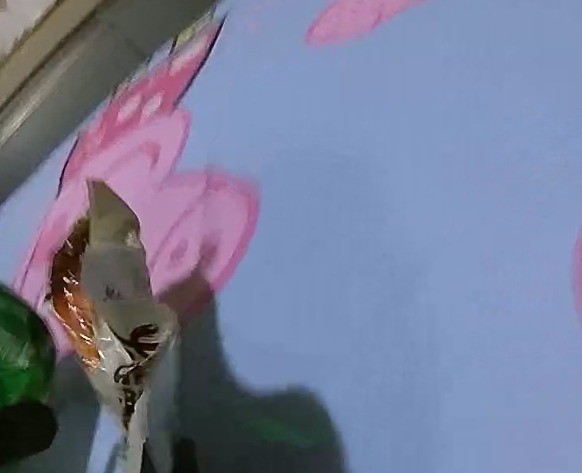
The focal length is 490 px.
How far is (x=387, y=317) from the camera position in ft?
0.44

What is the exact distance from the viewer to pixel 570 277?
110 mm

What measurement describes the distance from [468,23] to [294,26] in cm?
13.2

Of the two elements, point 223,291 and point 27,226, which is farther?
point 27,226

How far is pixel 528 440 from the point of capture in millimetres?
93

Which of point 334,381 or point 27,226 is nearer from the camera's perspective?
point 334,381

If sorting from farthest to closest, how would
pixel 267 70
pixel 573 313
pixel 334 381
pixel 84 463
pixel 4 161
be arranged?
pixel 4 161 → pixel 267 70 → pixel 84 463 → pixel 334 381 → pixel 573 313

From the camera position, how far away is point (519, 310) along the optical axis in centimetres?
11.3

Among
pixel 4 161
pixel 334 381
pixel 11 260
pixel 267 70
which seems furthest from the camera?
pixel 4 161

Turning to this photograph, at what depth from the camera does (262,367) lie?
0.483ft

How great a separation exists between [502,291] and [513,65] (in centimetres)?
9.3

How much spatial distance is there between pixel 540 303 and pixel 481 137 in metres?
0.06

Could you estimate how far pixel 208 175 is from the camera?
0.786 feet

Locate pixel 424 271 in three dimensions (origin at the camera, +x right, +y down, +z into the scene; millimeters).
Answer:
(38, 8, 136)

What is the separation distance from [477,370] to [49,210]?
36.9cm

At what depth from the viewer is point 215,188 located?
227 mm

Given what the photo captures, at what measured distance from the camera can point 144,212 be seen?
257 millimetres

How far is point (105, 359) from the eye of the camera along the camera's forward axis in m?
0.11

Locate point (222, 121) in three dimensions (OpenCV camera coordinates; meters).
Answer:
(-0.035, -0.064, 0.268)

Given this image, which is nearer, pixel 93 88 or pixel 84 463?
pixel 84 463

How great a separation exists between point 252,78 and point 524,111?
6.79 inches

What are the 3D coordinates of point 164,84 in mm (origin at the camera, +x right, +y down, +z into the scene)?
(-99, -132, 395)

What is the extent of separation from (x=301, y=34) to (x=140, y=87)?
8.60 inches
